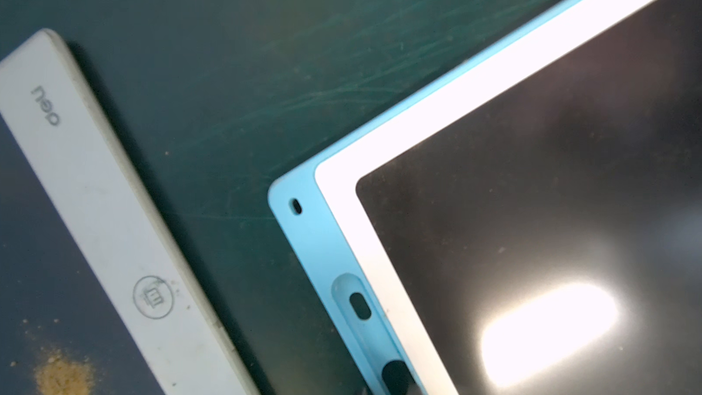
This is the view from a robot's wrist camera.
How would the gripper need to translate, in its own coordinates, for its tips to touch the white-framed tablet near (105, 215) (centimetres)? left by 8.8, up by 5.0 and forward by 2.1
